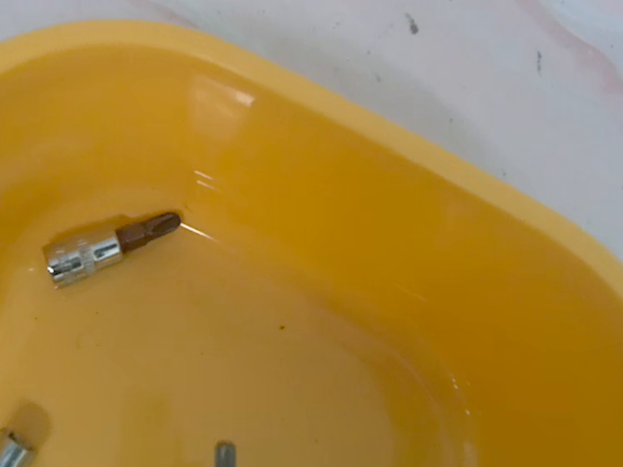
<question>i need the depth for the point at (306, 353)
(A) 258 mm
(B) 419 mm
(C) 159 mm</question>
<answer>C</answer>
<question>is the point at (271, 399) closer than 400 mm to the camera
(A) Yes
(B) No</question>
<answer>A</answer>
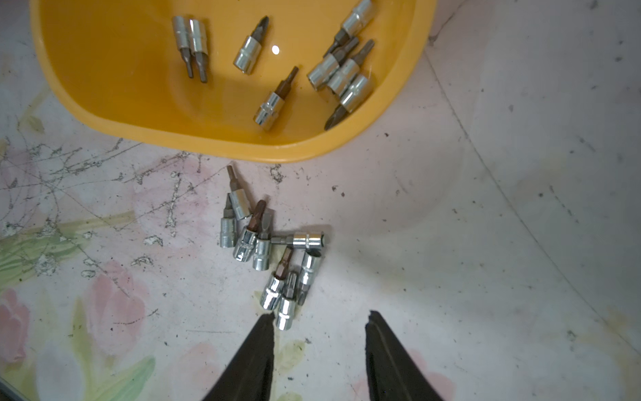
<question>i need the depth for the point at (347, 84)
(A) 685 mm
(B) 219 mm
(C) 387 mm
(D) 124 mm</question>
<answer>D</answer>
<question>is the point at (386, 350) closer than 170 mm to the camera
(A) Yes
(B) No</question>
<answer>A</answer>
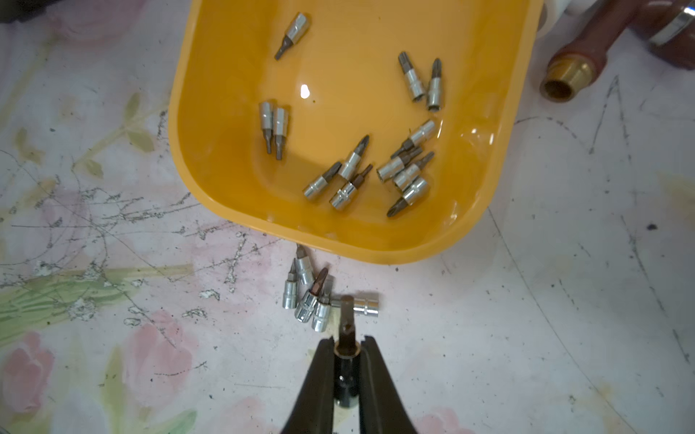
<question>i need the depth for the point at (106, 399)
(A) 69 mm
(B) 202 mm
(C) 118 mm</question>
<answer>B</answer>
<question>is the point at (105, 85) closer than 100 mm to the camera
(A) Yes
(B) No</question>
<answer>B</answer>
